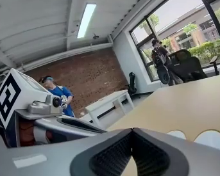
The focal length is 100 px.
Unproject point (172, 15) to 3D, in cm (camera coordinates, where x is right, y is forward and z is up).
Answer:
(154.8, 179.7, 194.8)

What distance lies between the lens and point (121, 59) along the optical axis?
3.923 meters

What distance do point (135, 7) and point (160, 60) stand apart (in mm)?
1790

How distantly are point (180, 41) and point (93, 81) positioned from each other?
3.150 metres

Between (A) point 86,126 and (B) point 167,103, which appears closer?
(A) point 86,126

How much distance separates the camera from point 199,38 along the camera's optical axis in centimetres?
150.2

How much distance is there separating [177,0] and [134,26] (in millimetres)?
1657

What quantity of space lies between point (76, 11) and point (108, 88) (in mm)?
2722

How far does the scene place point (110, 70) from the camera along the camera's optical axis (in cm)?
395.2

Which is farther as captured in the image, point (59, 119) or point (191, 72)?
point (191, 72)

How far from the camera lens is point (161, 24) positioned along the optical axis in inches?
85.86

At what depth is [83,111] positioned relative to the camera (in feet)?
11.286

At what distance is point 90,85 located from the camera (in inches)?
141.62

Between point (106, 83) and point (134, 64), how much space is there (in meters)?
1.295

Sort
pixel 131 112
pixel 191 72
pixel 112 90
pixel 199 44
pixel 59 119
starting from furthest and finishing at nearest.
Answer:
pixel 112 90 > pixel 199 44 > pixel 191 72 > pixel 131 112 > pixel 59 119

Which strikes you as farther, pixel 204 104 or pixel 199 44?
pixel 199 44

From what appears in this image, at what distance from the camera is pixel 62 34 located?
2497mm

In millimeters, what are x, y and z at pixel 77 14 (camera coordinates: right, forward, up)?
(-841, 1960, 1681)

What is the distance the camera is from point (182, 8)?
1485 millimetres

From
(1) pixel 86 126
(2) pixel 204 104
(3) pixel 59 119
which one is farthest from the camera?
(2) pixel 204 104

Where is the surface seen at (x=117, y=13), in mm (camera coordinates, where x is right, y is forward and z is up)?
(125, 2417, 2191)

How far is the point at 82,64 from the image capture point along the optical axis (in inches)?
140.05

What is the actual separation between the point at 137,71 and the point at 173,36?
1.748 metres
